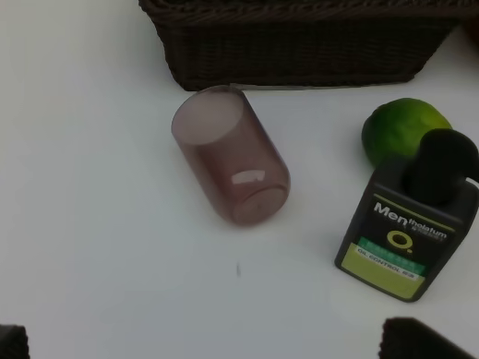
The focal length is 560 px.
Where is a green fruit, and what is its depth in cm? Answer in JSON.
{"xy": [404, 130], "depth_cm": 43.9}
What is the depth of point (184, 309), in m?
0.401
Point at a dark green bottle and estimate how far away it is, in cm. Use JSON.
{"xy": [413, 227], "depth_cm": 33.9}
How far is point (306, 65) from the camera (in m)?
0.508
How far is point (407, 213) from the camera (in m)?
0.334
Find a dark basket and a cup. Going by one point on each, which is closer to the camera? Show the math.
Dark basket: at (295, 34), depth ≈ 47.0 cm
Cup: at (232, 154), depth ≈ 40.9 cm
Depths: 40.9 < 47.0
Answer: cup
